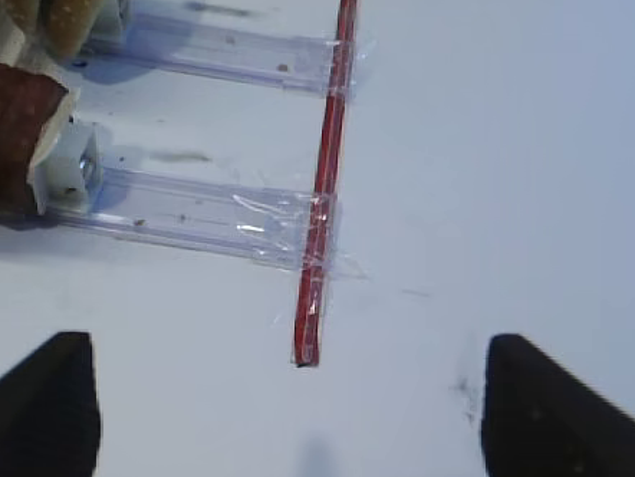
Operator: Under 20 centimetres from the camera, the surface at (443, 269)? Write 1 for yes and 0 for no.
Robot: 0
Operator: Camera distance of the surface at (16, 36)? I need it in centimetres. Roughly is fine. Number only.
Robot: 38
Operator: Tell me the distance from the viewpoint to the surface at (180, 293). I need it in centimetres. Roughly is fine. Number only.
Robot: 31
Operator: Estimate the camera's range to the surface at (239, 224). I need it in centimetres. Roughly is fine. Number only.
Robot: 33
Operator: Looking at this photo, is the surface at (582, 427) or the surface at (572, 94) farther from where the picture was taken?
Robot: surface at (572, 94)
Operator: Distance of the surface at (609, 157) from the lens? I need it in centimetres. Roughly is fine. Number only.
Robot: 38
